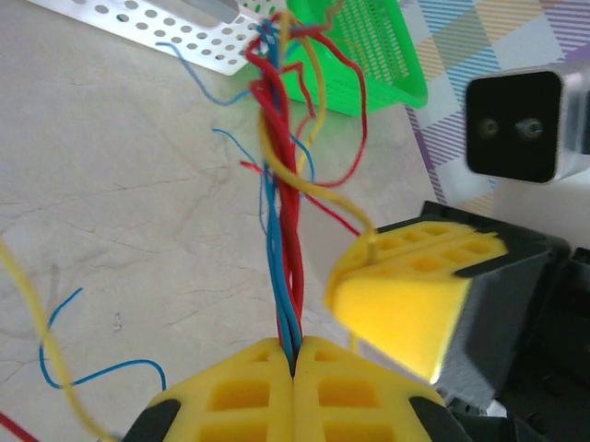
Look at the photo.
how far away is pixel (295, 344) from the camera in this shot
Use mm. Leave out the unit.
83
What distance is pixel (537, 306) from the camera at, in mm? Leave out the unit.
125
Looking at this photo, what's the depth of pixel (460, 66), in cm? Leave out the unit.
71.3
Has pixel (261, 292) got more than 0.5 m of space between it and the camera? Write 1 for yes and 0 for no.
0
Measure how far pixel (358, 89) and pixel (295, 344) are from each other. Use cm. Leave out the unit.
37.5
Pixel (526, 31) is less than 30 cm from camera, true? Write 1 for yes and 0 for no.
0
